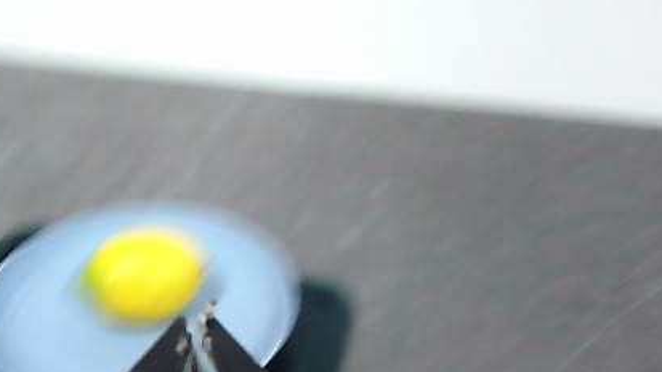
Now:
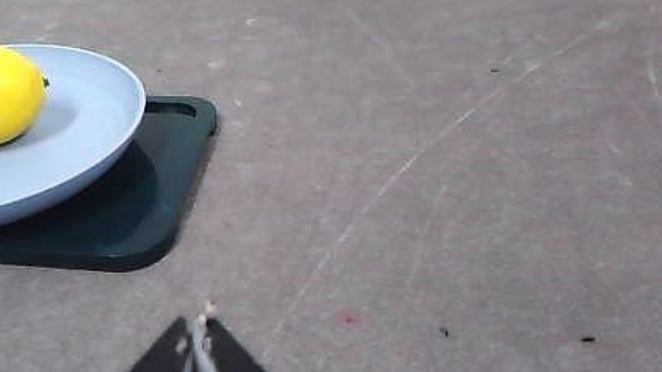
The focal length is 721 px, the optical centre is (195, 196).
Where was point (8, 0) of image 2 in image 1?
[150, 135]
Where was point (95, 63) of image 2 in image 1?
[241, 244]
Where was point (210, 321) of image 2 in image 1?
on the gripper
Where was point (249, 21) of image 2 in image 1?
[373, 192]
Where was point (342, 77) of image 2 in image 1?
[464, 276]
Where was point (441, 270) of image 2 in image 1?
out of view
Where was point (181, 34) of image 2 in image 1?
[311, 199]
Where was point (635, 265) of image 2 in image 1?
out of view
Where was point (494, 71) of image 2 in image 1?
[611, 292]
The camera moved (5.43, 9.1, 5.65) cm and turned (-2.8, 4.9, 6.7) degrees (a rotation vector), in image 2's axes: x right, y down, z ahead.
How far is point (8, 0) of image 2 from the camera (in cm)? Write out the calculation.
In image 1: (150, 135)
Lens distortion: small
With the camera's turn undone = (150, 135) rotated by (2.8, -4.9, -6.7) degrees = (78, 108)
Shift in y = 108 - 0 = 108 px
Pixels from centre = 108 - 196 = -88 px
Depth = (focal length * move down - pixels from centre * move ahead) / shift = (721 * 9.1 - (-88) * 5.65) / 108 = (6561.1 - (-497.2)) / 108 = 7058.3 / 108 = 65.4 cm
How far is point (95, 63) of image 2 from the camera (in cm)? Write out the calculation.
In image 1: (241, 244)
Lens distortion: small
With the camera's turn undone = (241, 244) rotated by (2.8, -4.9, -6.7) degrees = (183, 207)
Shift in y = 207 - 63 = 144 px
Pixels from centre = 207 - 196 = 11 px
Depth = (focal length * move down - pixels from centre * move ahead) / shift = (721 * 9.1 - 11 * 5.65) / 144 = (6561.1 - 62.15) / 144 = 6498.95 / 144 = 45.1 cm
